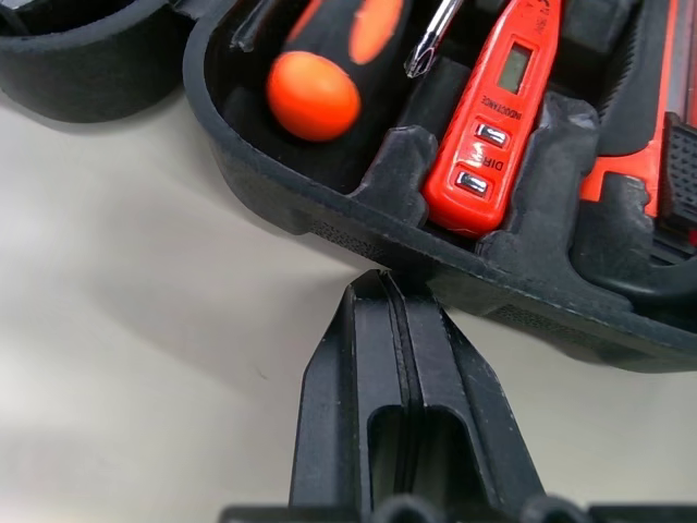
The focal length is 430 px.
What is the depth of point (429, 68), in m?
0.11
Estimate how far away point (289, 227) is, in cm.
10.0
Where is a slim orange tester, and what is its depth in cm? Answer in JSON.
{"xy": [468, 187], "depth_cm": 9.4}
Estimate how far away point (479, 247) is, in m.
0.09
